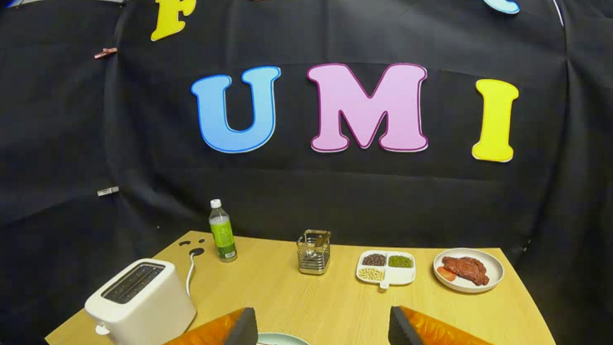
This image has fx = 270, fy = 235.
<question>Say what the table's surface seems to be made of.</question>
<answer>It seems to be made of light-coloured wood or a wood-look material.</answer>
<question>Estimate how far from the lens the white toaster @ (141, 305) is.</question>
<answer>About 348 mm.</answer>
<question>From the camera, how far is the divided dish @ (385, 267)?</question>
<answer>About 642 mm.</answer>
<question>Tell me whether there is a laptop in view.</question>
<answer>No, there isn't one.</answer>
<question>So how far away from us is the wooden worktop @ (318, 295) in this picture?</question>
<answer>About 586 mm.</answer>
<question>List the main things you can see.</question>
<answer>A white toaster, a bottle with a green label, a small square container, a divided dish, a plate of food and part of another plate sit on a table, with large colourful letters on a black backdrop and orange and black gripper fingers in front.</answer>
